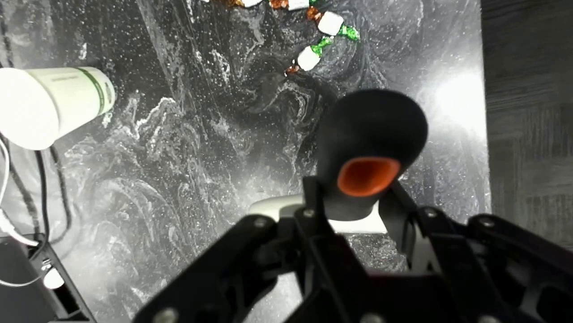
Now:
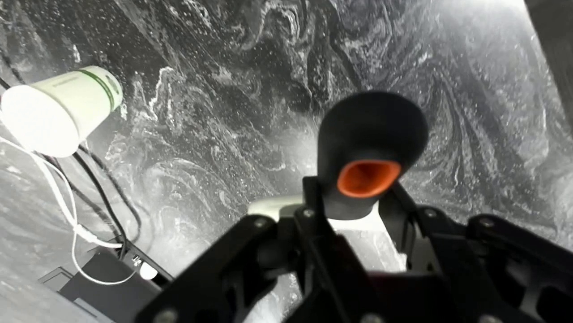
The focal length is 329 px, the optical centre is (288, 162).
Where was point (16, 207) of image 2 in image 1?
out of view
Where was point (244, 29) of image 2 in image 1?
[256, 95]
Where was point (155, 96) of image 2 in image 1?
[146, 118]
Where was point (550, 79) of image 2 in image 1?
hidden
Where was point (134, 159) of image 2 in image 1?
[96, 166]
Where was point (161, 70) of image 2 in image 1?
[163, 98]
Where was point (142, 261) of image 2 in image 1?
[52, 266]
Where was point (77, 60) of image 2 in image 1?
[81, 57]
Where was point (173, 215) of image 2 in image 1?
[111, 232]
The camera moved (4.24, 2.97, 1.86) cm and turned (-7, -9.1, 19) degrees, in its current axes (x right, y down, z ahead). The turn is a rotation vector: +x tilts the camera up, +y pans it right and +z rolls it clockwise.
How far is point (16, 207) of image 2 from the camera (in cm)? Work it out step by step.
In image 1: out of view, so can't triangulate
Estimated depth ≈ 68.2 cm
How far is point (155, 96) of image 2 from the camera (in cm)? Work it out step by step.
In image 1: (146, 118)
Lens distortion: small
With the camera's turn undone = (146, 118) rotated by (7, 9.1, -19) degrees = (189, 119)
Disparity in x = 189 - 155 = 34 px
Pixels from centre = 189 - 288 = -99 px
Depth = (focal length * move right - pixels from centre * move ahead) / disparity = (329 * 4.24 - (-99) * 1.86) / 34 = (1394.96 - (-184.14)) / 34 = 1579.1 / 34 = 46.4 cm
